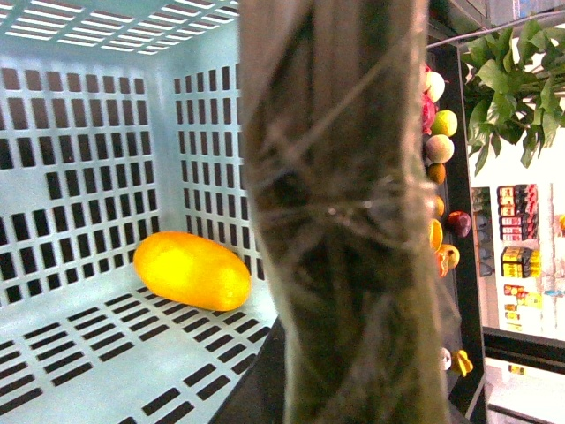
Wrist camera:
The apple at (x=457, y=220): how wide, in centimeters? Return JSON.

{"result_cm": 6.9}

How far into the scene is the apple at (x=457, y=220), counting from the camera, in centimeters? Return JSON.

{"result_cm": 108.1}

